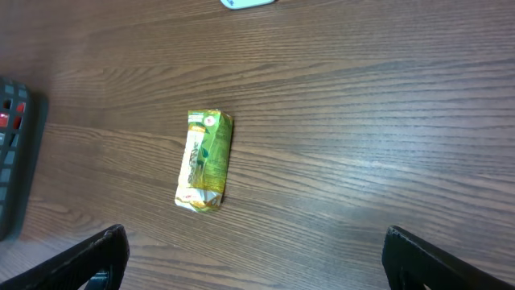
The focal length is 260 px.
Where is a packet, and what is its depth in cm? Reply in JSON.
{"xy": [203, 176], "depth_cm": 34.1}
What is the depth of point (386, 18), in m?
0.31
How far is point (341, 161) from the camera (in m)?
0.31
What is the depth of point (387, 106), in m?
0.30
